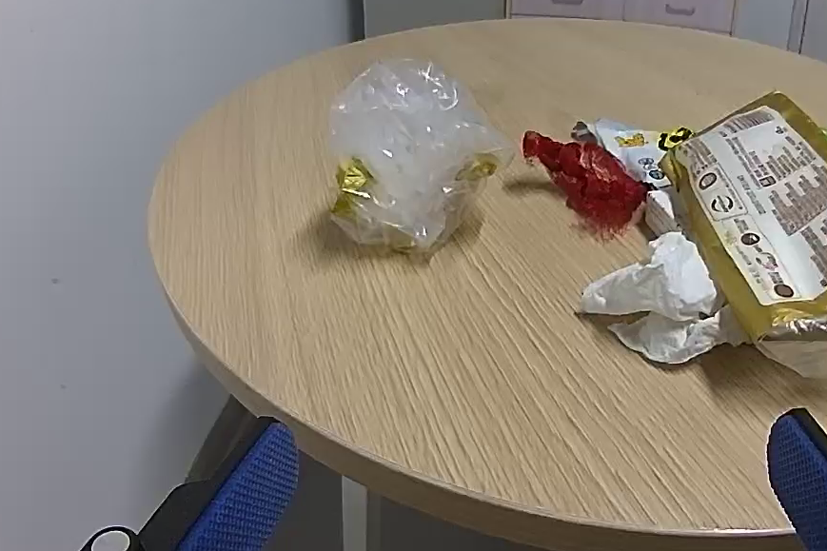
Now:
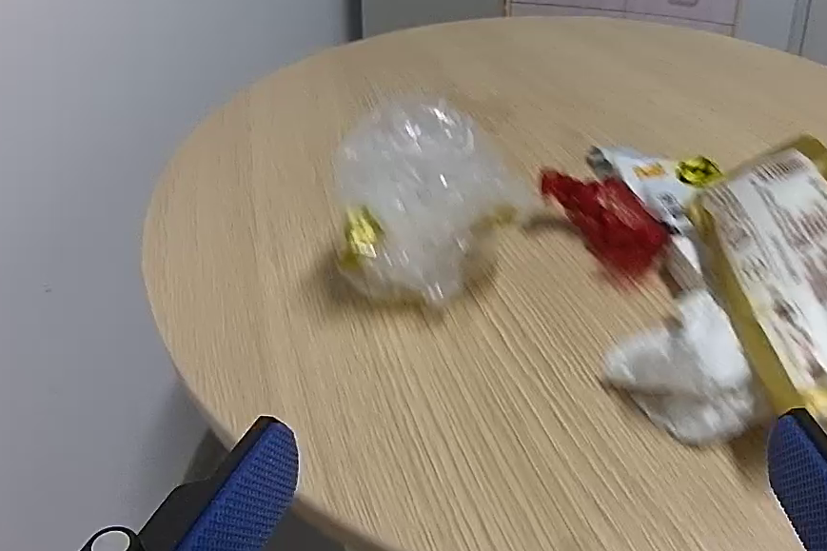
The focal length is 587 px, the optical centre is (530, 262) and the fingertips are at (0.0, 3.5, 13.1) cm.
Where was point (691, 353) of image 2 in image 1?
[660, 277]
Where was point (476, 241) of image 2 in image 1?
[460, 188]
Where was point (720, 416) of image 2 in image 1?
[689, 334]
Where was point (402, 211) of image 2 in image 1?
[390, 160]
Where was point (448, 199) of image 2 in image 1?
[433, 148]
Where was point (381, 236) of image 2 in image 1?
[370, 180]
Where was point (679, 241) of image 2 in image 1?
[656, 193]
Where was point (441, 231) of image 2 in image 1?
[427, 181]
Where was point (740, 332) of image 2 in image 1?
[709, 260]
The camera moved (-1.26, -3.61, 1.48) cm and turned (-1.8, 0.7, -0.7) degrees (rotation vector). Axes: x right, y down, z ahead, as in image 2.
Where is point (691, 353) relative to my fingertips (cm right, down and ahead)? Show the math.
In image 1: (660, 277)
Lens distortion: small
Without the rotation = (660, 277) rotated by (1.8, -0.7, 0.7) degrees = (652, 260)
Disparity in y = 260 - 353 = -93 px
Pixels from centre = 260 - 262 = -2 px
Depth = (focal length · move down - pixels from centre · move ahead) / disparity = (587 · (-3.61) - (-2) · 1.48) / (-93) = (-2119.07 - (-2.96)) / (-93) = -2116.11 / (-93) = 22.8 cm
Right of the camera ≈ 6.5 cm
Down from the camera ≈ 3.7 cm
From the fingertips = (right, down, depth) - fingertips = (6.5, 3.7, 22.8) - (0.0, 3.5, 13.1) = (6.5, 0.2, 9.7) cm
Between the fingers? no
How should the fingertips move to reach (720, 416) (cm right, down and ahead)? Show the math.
In image 1: (689, 334)
Lens distortion: small
Without the rotation = (689, 334) rotated by (1.8, -0.7, 0.7) degrees = (680, 317)
Disparity in y = 317 - 416 = -99 px
Pixels from centre = 317 - 262 = 55 px
Depth = (focal length · move down - pixels from centre · move ahead) / disparity = (587 · (-3.61) - 55 · 1.48) / (-99) = (-2119.07 - 81.4) / (-99) = -2200.47 / (-99) = 22.2 cm
Right of the camera ≈ 7.7 cm
Down from the camera ≈ 6.2 cm
From the fingertips = (right, down, depth) - fingertips = (7.7, 6.2, 22.2) - (0.0, 3.5, 13.1) = (7.7, 2.7, 9.1) cm
Between the fingers? no
